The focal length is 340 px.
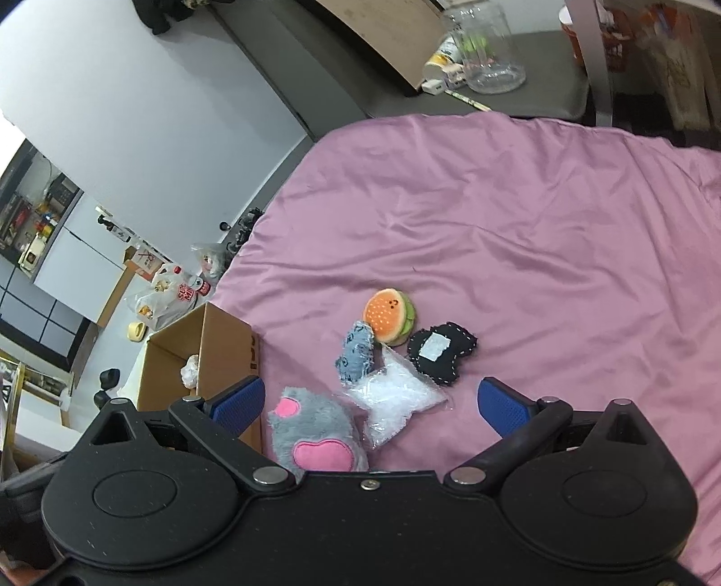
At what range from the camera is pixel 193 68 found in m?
1.04

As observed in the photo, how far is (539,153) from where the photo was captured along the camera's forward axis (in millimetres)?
339

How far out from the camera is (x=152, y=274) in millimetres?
1640

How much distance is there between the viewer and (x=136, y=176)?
3.493ft

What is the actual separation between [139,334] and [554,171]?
1.98 meters

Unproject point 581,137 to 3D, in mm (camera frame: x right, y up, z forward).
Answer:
(255, 193, 316)

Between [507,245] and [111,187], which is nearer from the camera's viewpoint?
[507,245]

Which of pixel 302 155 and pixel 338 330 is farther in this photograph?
pixel 302 155

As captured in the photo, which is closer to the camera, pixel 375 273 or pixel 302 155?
pixel 375 273

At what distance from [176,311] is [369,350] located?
1366 millimetres

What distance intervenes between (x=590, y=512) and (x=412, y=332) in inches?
11.32

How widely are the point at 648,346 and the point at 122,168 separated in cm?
156.2

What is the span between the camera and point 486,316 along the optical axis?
295mm

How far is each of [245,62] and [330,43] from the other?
983 millimetres

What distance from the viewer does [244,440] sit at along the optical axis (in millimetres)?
318

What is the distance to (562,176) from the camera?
310 millimetres

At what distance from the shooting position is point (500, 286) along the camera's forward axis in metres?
0.30

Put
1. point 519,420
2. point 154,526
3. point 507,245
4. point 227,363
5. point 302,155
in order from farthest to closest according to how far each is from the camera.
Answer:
point 302,155 → point 227,363 → point 507,245 → point 519,420 → point 154,526

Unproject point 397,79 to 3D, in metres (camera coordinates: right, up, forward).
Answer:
(0.057, 0.464, 0.608)

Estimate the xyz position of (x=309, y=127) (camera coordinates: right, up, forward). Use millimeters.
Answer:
(-315, 869, 1553)

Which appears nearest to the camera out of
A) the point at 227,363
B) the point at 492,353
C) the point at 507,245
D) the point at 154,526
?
the point at 154,526

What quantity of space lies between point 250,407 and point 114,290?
2.68 m

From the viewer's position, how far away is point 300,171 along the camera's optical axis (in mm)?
587
